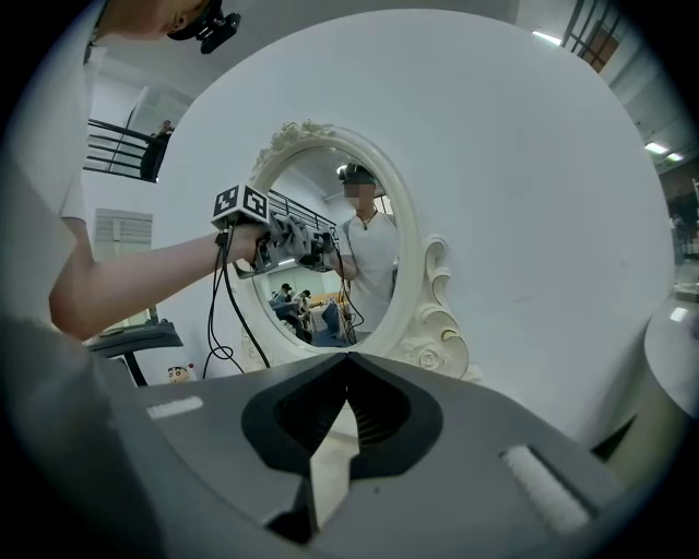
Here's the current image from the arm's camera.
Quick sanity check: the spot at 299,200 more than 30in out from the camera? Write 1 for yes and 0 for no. 0
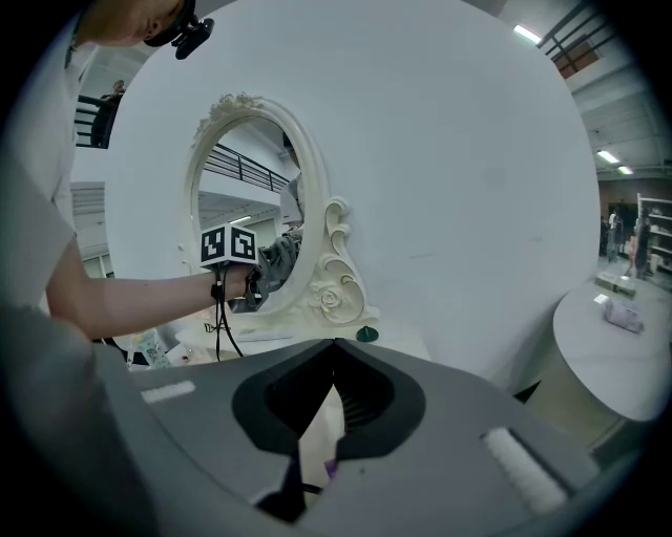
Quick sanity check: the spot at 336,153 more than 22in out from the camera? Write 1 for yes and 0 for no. 0
